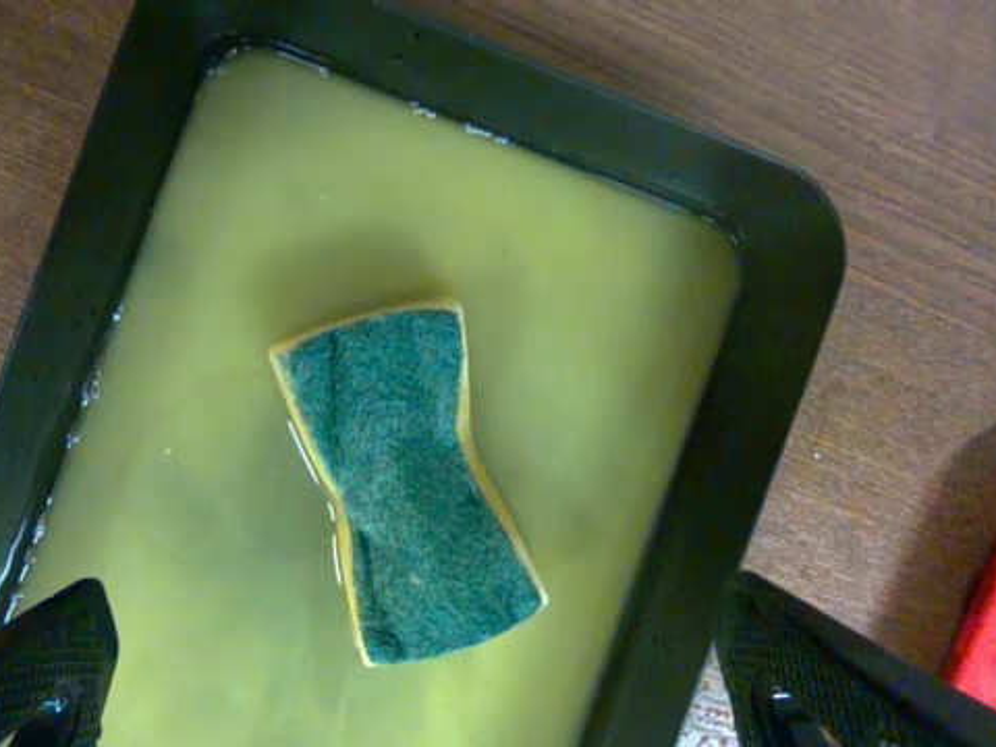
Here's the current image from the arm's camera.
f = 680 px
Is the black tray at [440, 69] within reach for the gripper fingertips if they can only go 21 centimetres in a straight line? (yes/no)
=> yes
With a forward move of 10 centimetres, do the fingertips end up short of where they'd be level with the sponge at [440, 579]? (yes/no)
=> no
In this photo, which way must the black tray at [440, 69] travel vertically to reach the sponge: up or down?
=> down
